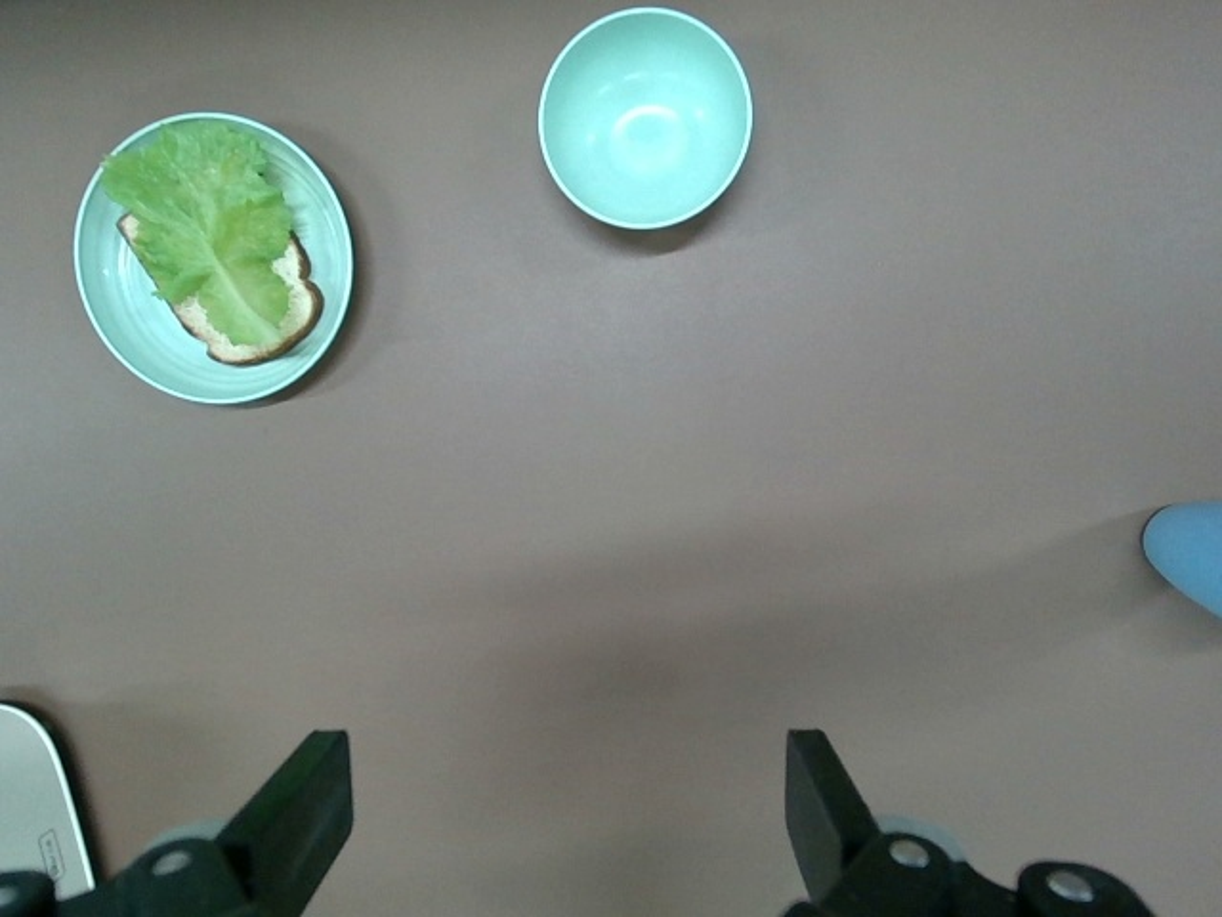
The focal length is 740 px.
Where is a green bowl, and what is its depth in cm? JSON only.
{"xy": [648, 119], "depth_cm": 49.9}
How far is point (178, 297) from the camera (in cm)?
50.8
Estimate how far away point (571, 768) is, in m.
0.565
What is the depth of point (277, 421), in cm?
54.3
